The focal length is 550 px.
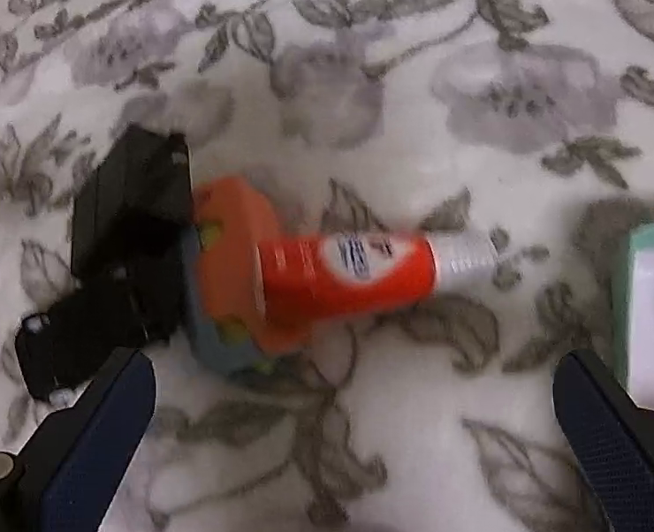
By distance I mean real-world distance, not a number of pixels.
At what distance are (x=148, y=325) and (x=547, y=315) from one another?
0.132 metres

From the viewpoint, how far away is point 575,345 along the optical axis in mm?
159

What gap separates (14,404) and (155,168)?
0.416 feet

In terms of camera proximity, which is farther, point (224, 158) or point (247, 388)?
point (224, 158)

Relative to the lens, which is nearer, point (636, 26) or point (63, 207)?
point (636, 26)

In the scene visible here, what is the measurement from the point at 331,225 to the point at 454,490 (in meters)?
0.101

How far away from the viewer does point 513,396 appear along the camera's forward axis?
159 mm

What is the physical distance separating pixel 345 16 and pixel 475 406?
17.9 centimetres

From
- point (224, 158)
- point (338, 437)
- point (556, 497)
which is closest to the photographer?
point (556, 497)

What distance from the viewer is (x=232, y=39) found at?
0.245 m

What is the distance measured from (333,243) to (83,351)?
0.321 feet

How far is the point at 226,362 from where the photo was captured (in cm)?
16.8

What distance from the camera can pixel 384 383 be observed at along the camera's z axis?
0.563 ft

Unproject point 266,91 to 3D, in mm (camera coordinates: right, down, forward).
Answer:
(-27, -76, 228)

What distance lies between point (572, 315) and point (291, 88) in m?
0.147

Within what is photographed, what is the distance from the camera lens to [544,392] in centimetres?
15.7

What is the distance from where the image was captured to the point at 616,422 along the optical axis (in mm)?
82

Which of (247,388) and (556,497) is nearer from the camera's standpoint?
(556,497)

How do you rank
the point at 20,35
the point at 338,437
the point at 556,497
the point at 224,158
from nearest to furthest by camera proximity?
the point at 556,497, the point at 338,437, the point at 224,158, the point at 20,35

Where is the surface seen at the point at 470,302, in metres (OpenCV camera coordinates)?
(0.047, 0.013, 0.173)

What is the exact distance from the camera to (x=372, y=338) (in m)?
0.178

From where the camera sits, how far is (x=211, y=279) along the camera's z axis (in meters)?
0.179

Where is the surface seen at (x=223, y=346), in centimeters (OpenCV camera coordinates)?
(-3.3, 2.6, 17.1)
